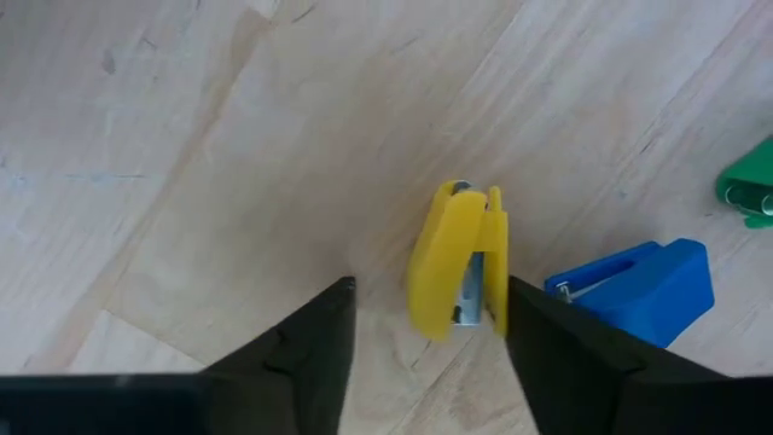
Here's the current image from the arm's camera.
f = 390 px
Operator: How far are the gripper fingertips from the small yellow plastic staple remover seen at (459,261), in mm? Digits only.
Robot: 21
